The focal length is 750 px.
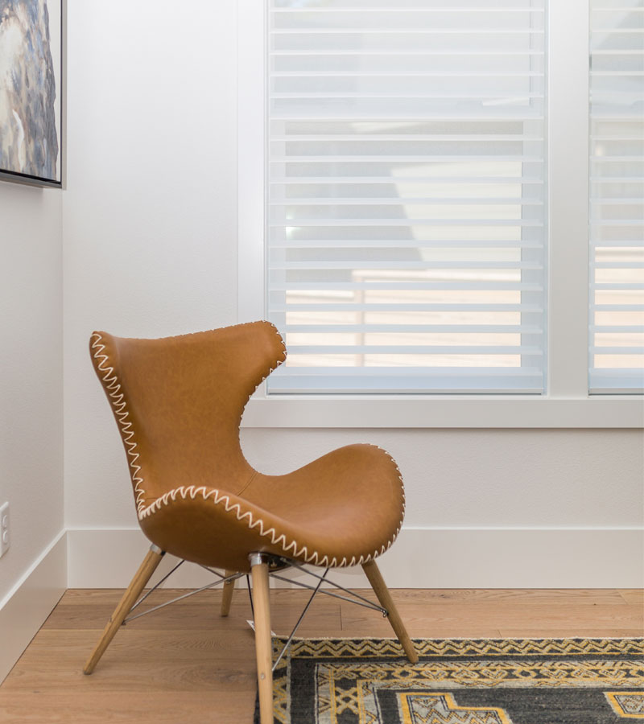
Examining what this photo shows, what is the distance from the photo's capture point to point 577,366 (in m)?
2.30

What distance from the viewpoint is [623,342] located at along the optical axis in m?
2.34

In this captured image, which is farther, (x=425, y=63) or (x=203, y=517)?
(x=425, y=63)

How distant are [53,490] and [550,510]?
1511 millimetres

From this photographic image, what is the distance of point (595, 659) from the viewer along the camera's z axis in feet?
6.23

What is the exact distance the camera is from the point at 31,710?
5.49 ft

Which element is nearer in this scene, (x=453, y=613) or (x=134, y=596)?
(x=134, y=596)

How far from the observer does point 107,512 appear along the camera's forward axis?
91.8 inches

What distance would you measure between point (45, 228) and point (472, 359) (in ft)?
4.36

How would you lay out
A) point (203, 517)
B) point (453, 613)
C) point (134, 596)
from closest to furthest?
point (203, 517) < point (134, 596) < point (453, 613)

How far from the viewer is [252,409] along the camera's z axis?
2.29 m

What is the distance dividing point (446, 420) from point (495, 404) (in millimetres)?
157

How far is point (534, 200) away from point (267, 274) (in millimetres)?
846

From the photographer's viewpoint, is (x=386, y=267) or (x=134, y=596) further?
(x=386, y=267)

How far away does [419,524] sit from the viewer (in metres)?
2.35

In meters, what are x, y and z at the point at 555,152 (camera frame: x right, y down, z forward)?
(0.70, -0.63, 2.26)

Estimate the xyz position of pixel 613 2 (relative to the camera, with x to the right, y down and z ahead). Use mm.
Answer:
(879, -1085, 2271)

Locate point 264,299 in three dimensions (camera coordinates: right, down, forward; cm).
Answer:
(-18, -19, 229)

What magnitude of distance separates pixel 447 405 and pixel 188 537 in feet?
3.42

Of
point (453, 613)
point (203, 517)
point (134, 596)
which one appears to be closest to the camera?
point (203, 517)

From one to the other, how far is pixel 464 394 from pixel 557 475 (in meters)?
0.38

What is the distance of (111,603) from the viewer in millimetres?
2213

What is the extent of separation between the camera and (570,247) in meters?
2.28
